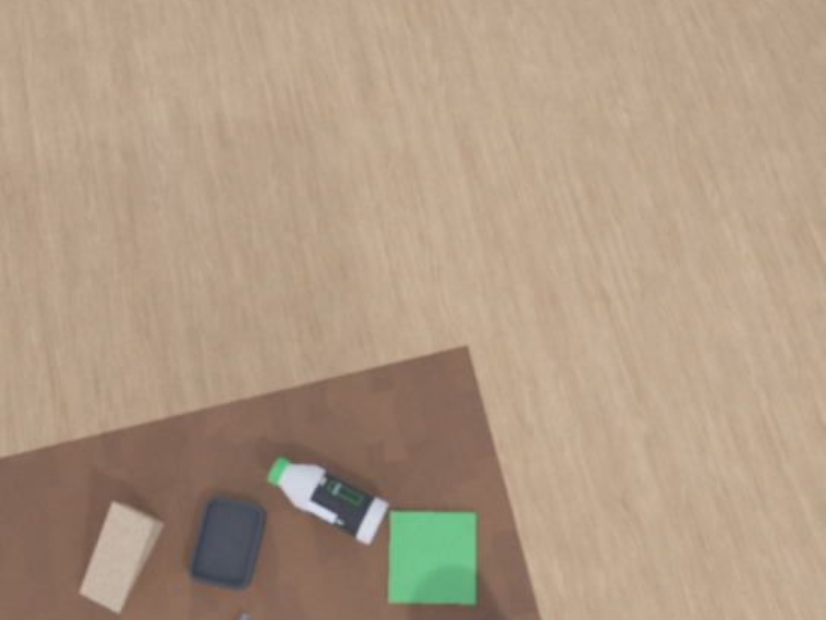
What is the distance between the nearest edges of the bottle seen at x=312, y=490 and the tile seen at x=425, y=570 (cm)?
0.6
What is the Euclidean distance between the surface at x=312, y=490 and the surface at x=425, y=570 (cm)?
16.1
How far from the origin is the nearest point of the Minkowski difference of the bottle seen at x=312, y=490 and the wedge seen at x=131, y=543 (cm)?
13.0
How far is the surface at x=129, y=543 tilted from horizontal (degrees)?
26
